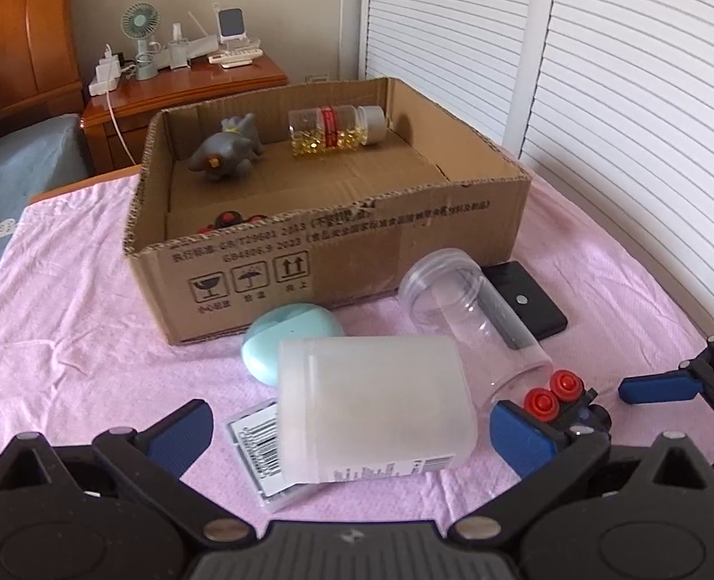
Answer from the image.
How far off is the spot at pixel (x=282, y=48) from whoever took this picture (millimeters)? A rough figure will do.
1172
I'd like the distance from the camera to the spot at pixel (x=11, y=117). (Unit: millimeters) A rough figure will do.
750
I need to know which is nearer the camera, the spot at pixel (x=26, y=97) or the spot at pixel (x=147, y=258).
spot at pixel (x=147, y=258)
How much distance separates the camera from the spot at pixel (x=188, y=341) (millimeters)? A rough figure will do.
250
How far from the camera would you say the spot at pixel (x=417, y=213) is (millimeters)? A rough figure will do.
246
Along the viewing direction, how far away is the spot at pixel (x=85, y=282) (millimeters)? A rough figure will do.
289
